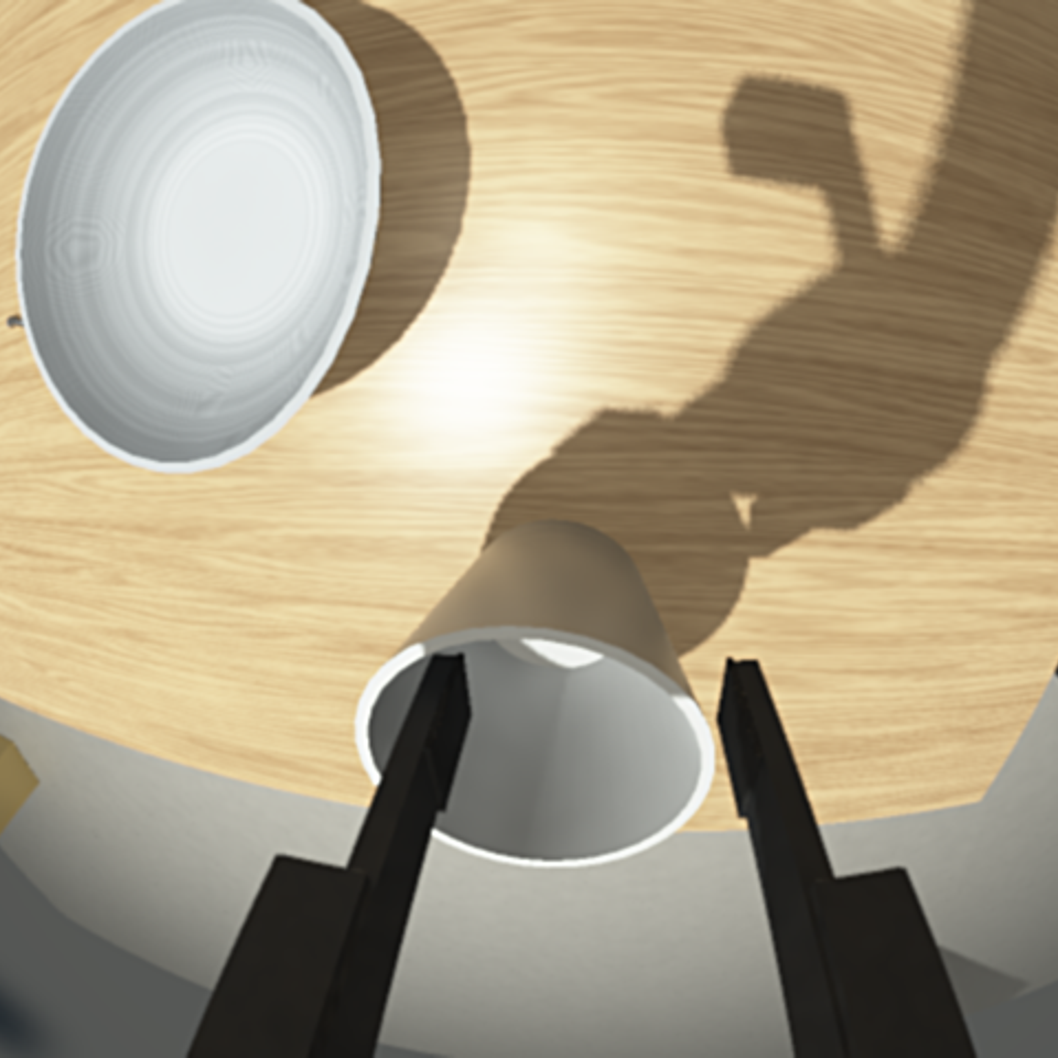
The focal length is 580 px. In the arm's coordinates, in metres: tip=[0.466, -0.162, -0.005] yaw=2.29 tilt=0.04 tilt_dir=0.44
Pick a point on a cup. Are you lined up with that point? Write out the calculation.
Cup: pixel (549, 708)
Spot straight below the gripper: (599, 564)
Offset right in the picture ≈ -0.017 m
Offset up in the picture ≈ -0.046 m
Picture right, in the arm's axes = (cos(yaw), sin(yaw)) = (cos(2.29), sin(2.29)) = (-0.659, 0.752)
Picture up, in the arm's axes = (-sin(yaw), cos(yaw)) = (-0.752, -0.659)
Move = offset right × picture right + offset up × picture up = -0.017 × (-0.659, 0.752) + (-0.046) × (-0.752, -0.659) = (0.046, 0.018) m
Goal = tip + move = (0.466, -0.162) + (0.046, 0.018) = (0.512, -0.144) m
Length of the move = √(0.046² + 0.018²) = 0.049 m
Lined up (within 0.02 m)? 0.049 ≥ 0.02, so no
